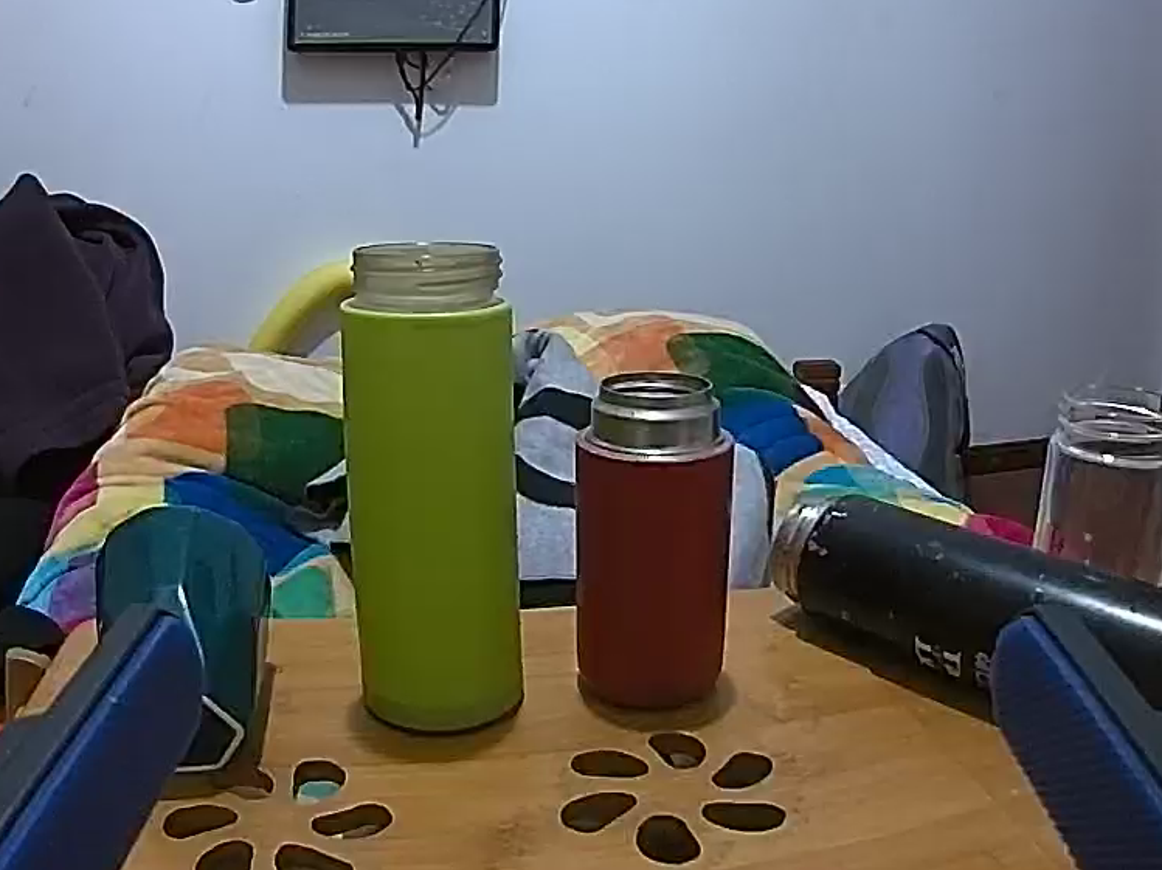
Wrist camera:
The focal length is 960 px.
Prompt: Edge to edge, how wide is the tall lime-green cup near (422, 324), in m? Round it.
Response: I'd estimate 0.06 m.

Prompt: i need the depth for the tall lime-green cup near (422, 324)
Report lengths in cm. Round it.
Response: Maybe 32 cm.

